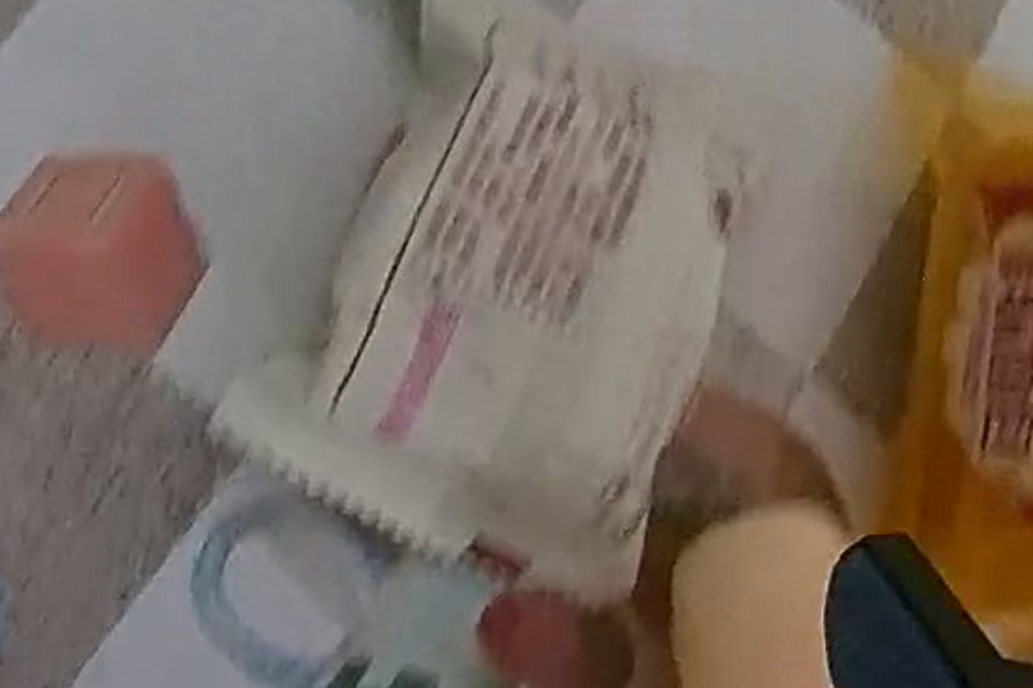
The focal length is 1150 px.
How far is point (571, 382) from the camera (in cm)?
15.0
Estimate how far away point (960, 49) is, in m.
0.20
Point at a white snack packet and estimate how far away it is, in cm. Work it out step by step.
Pixel: (536, 253)
Edges: (358, 217), (699, 371)
Size in the image = √((699 - 358)² + (371 - 217)²) = 374 px
Actual size ≈ 5.1 cm
Depth = focal length · actual size / size in the image = 1150 · 5.1 / 374 = 15.7 cm
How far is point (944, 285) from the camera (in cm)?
16.1
